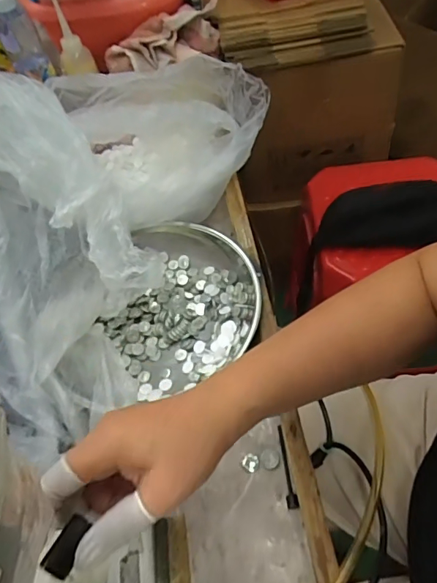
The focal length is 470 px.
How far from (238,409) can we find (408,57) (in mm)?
1031

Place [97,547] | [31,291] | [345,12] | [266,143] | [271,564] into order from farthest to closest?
1. [266,143]
2. [345,12]
3. [31,291]
4. [271,564]
5. [97,547]

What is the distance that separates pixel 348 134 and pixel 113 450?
0.84m

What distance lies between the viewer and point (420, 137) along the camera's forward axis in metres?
1.27

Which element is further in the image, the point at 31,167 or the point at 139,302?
the point at 139,302

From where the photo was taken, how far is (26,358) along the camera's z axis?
45.6 centimetres

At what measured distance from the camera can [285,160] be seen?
0.94m

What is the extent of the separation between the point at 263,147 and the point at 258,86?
0.40 metres

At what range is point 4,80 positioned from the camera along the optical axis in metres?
0.48

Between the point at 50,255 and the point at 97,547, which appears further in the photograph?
the point at 50,255

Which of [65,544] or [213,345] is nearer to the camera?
[65,544]

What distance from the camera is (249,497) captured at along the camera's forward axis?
42.0 centimetres

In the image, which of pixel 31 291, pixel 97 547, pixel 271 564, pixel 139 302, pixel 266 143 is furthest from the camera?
pixel 266 143

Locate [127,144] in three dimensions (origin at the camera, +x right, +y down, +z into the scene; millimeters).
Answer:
(-130, -212, 679)

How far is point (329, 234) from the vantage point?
73.7 cm

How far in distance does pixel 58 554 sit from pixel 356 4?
2.682 ft

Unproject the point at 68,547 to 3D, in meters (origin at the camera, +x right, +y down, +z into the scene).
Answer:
(-0.082, 0.140, 0.279)

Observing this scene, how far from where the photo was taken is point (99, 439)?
0.933ft

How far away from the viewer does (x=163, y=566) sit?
404mm

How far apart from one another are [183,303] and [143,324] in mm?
49

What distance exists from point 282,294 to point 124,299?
60.3 centimetres

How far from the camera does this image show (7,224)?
483 mm

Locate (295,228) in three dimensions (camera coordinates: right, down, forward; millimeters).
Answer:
(173, -141, 1035)
